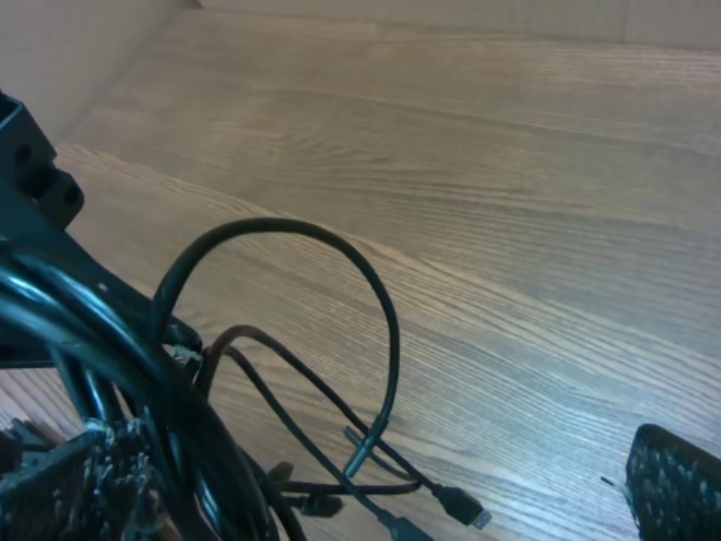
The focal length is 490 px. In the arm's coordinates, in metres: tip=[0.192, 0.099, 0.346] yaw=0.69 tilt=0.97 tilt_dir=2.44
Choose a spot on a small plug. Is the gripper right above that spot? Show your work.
Small plug: pixel (463, 505)
Where the gripper would land: (507, 522)
Offset right in the picture ≈ -0.035 m
Offset up in the picture ≈ 0.013 m
Picture right, in the arm's axes = (cos(yaw), sin(yaw)) = (cos(0.69), sin(0.69)) = (0.771, 0.637)
Picture up, in the arm's axes = (-sin(yaw), cos(yaw)) = (-0.637, 0.771)
Move = offset right × picture right + offset up × picture up = -0.035 × (0.771, 0.637) + 0.013 × (-0.637, 0.771) = (-0.035, -0.012) m
New position = tip + move = (0.192, 0.099) + (-0.035, -0.012) = (0.157, 0.087) m
Length of the move = √((-0.035)² + (-0.012)²) = 0.037 m
Lined up (within 0.02 m)? 0.037 ≥ 0.02, so no
